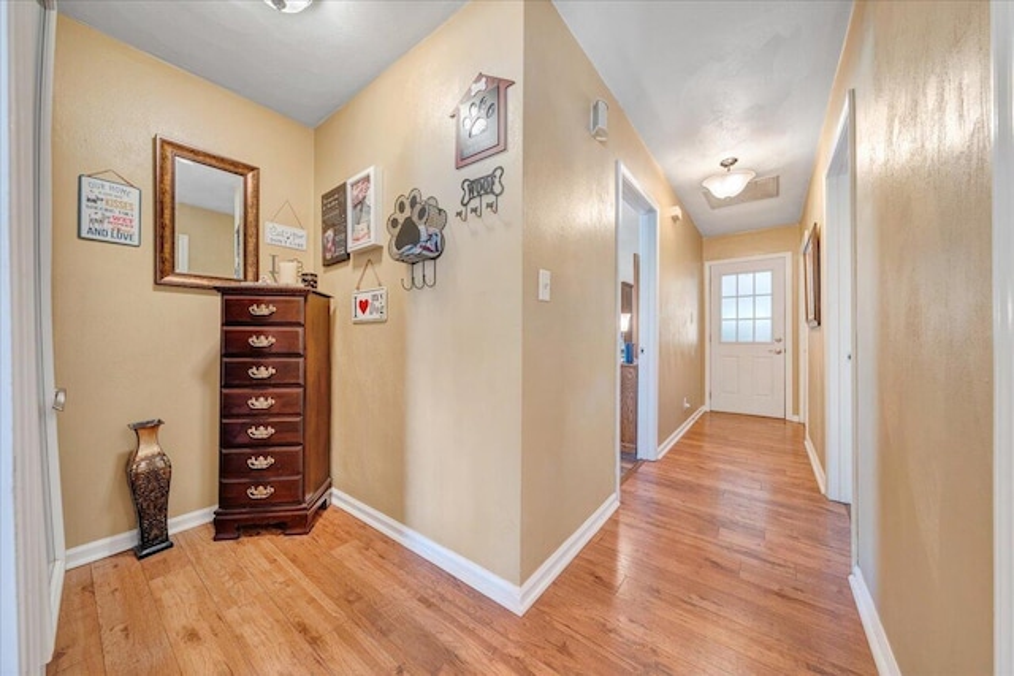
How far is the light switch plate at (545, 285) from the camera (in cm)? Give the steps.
Edge pixels: (545, 269), (543, 301)
Actual size ≈ 13.4 cm
Apparent size = √((545 − 543)² + (301 − 269)²) = 32 px
Focal length ≈ 360 px
Depth = focal length × actual size ÷ apparent size = 360 × 13.4 ÷ 32 = 150.8 cm
